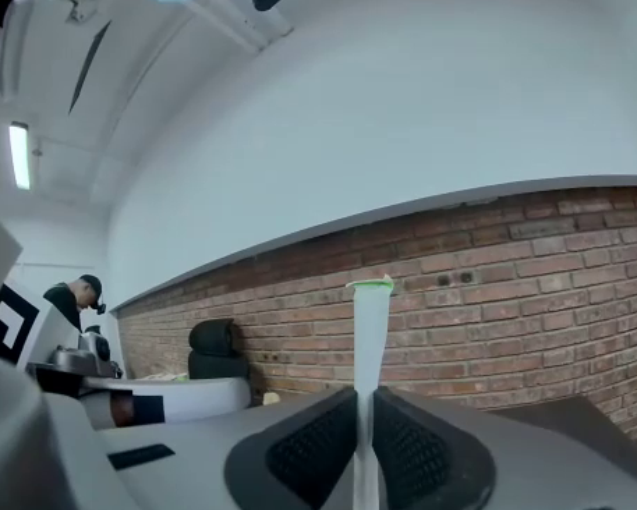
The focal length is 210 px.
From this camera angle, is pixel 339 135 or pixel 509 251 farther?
pixel 339 135

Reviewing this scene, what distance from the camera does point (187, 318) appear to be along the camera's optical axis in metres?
1.268

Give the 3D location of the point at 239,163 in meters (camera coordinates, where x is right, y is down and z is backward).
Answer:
(-0.357, -0.402, -0.918)

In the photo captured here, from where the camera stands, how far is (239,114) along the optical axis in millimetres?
1008

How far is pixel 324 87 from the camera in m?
0.739

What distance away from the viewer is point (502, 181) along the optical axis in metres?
0.389

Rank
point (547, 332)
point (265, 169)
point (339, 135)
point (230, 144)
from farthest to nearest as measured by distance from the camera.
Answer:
point (230, 144) → point (265, 169) → point (339, 135) → point (547, 332)

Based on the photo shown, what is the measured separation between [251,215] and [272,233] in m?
0.143

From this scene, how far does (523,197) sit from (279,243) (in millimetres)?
822

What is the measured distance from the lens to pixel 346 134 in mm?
646

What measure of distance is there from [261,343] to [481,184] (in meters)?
0.993

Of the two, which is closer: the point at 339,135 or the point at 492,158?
the point at 492,158

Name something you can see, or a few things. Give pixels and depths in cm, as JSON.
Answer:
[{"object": "white straw", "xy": [368, 408], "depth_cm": 9.0}]

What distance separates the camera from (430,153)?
497 millimetres

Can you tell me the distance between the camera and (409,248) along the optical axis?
0.617 metres

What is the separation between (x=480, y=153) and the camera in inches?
16.76

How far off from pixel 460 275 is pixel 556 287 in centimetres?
30.5

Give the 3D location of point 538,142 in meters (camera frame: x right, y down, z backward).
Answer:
(0.547, -0.326, -0.341)
